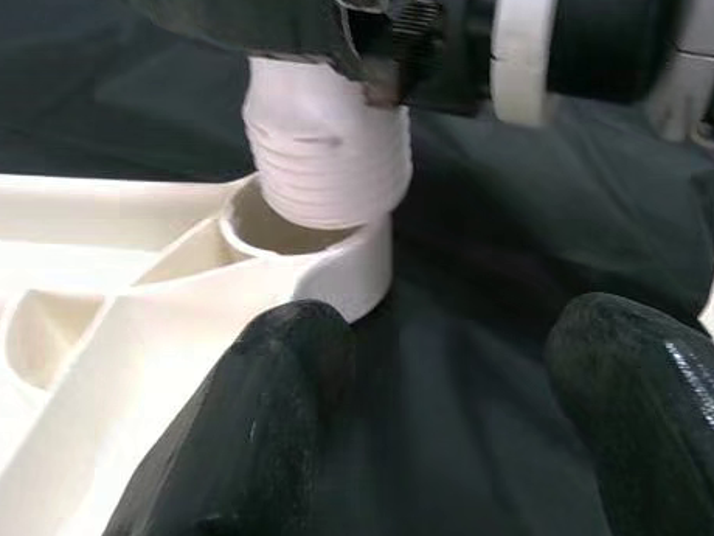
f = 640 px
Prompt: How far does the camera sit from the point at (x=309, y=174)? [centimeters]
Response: 16.8

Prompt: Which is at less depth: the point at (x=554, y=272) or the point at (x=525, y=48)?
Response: point at (x=525, y=48)

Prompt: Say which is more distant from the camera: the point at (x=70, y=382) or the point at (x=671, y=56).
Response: point at (x=70, y=382)

